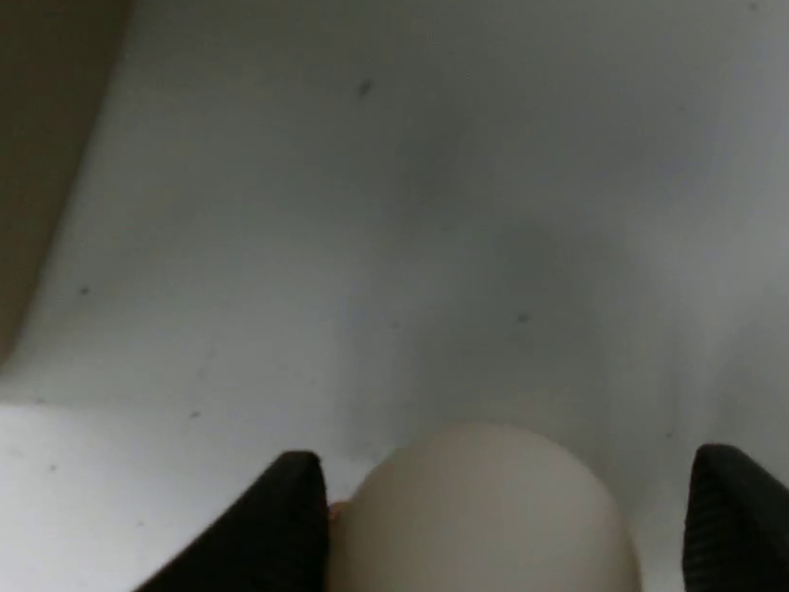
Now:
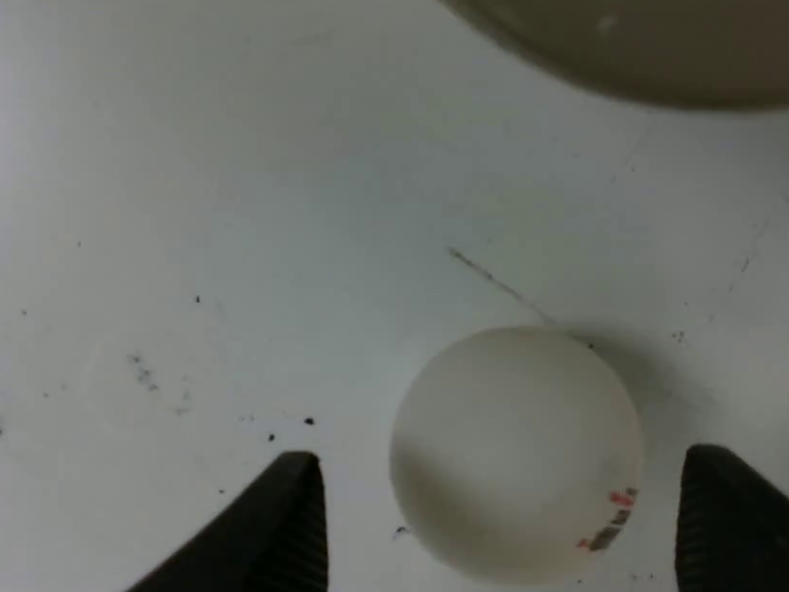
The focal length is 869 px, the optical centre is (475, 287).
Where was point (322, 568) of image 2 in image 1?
on the gripper
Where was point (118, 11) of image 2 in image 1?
out of view
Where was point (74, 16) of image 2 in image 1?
out of view
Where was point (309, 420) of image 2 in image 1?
out of view
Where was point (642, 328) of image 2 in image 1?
out of view
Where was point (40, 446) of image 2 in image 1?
out of view
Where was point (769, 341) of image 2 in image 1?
out of view
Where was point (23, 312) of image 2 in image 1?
out of view
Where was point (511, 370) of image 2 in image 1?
out of view
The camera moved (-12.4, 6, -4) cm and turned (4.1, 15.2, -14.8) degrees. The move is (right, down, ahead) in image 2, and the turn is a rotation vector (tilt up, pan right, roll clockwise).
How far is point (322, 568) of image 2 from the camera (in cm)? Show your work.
In image 1: it moves with the camera, so can't triangulate
Estimated depth ~ 11.1 cm
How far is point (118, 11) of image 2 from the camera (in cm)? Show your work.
In image 1: out of view, so can't triangulate
Estimated depth ~ 14.7 cm
